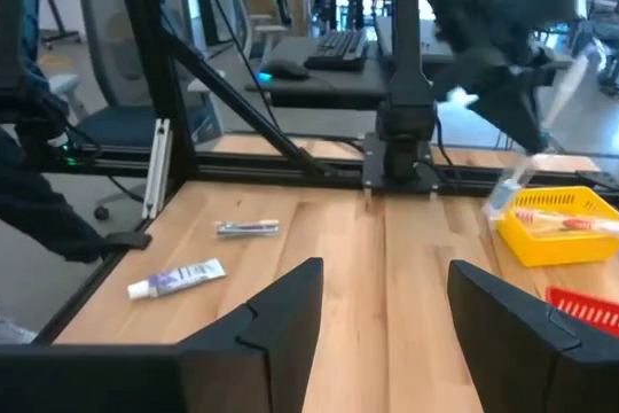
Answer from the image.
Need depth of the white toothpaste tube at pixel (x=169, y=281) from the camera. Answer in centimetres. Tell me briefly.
Approximately 41.5 cm.
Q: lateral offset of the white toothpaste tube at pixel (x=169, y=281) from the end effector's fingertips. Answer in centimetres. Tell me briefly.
22.3 cm to the left.
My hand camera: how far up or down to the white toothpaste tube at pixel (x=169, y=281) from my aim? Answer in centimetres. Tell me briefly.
That's 16.7 cm down, gripper frame.
